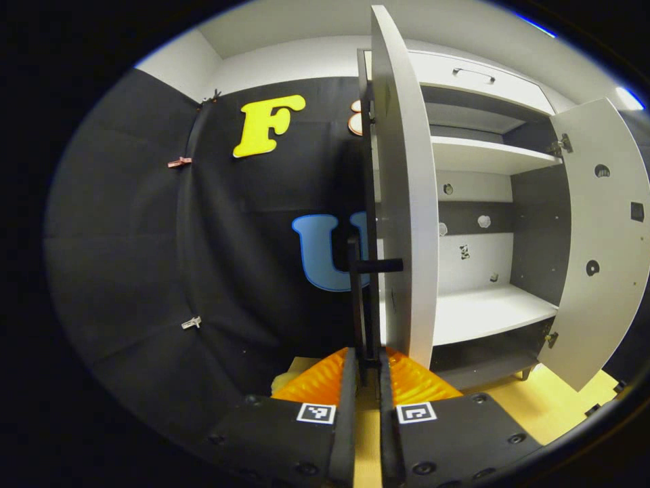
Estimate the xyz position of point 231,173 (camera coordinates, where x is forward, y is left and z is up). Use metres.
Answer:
(0.385, 0.192, 0.156)

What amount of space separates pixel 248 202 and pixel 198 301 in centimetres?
29.8

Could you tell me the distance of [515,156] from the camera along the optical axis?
0.13 metres

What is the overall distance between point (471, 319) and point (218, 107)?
2.133 feet

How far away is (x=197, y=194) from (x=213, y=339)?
0.40 m

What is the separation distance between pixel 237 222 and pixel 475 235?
40.6 cm

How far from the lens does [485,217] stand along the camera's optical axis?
0.24m

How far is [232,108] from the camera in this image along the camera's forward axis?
36.8 cm

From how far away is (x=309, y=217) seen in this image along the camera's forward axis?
0.38 metres

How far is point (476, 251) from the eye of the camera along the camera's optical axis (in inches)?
9.78

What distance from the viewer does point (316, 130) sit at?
14.17 inches

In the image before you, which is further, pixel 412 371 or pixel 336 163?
pixel 336 163

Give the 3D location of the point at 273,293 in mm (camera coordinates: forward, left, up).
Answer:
(406, 104, -107)

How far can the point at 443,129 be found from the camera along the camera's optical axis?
213mm

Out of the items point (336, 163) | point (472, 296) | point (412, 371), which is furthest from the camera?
point (336, 163)

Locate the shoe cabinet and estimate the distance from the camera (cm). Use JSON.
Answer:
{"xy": [485, 156], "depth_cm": 15.2}

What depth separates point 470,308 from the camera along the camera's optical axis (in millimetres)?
201

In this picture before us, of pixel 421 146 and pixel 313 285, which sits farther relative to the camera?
pixel 313 285
